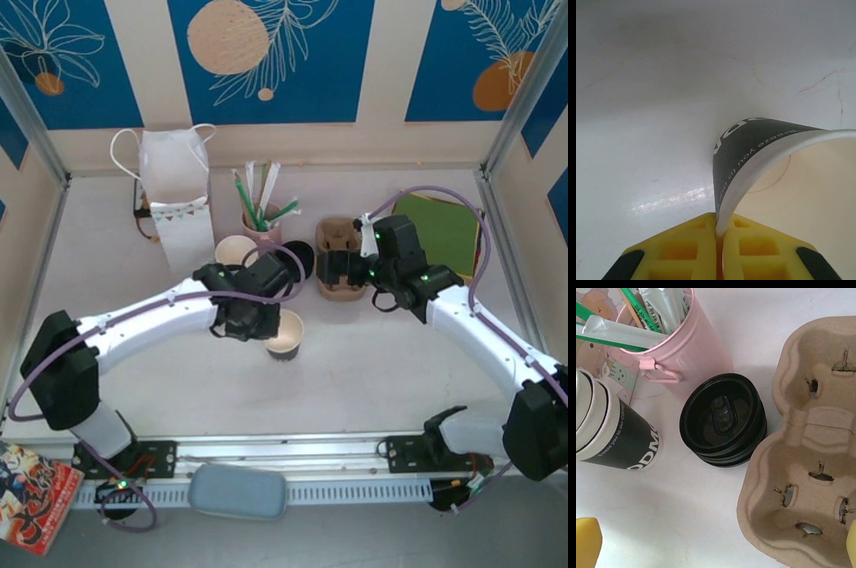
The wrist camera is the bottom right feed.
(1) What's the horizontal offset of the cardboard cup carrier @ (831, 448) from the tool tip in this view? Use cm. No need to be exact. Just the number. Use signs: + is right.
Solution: +8
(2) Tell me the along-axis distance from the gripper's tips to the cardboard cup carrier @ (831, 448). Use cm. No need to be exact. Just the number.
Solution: 10
